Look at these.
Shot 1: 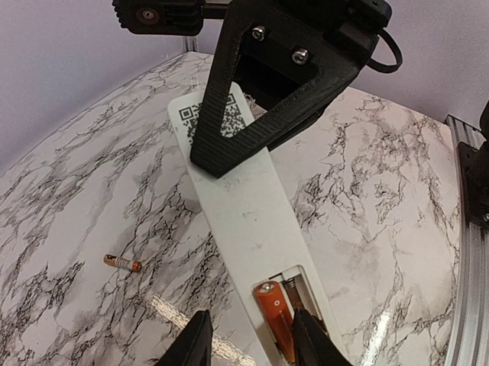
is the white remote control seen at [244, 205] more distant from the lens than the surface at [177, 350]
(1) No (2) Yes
2
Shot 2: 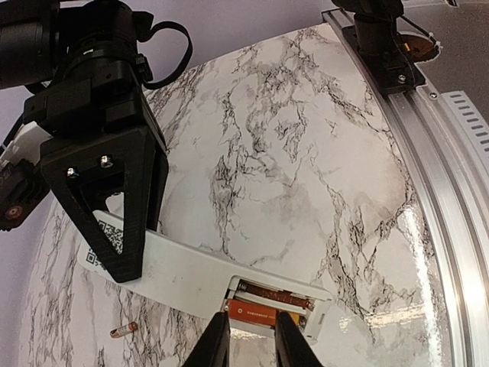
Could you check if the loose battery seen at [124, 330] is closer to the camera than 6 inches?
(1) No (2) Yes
1
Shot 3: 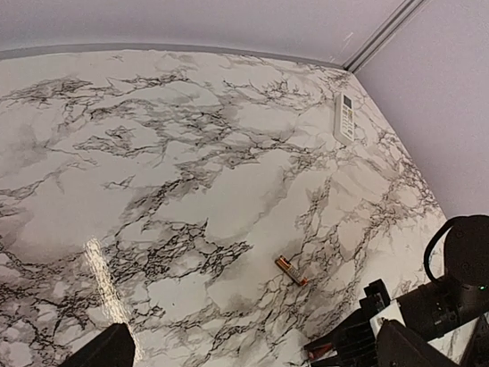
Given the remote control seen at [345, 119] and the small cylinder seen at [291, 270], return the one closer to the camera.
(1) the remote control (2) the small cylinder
2
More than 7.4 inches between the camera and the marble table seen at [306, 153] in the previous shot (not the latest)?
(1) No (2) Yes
2
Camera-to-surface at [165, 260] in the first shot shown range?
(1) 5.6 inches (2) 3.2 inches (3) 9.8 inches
3
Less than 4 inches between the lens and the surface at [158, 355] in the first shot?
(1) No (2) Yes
1
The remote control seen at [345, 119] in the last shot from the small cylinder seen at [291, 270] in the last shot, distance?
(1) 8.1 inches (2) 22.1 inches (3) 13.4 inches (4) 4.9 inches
3
